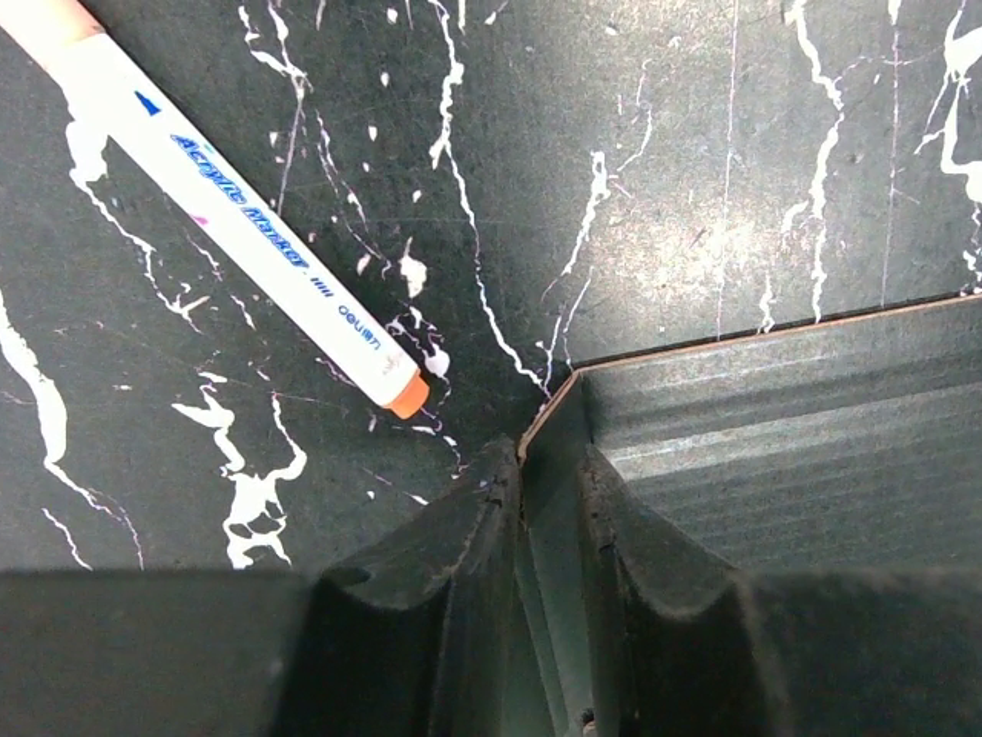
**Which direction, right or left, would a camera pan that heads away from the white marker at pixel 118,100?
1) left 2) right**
2)

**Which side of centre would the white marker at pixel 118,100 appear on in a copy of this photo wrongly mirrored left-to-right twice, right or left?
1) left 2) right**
1)

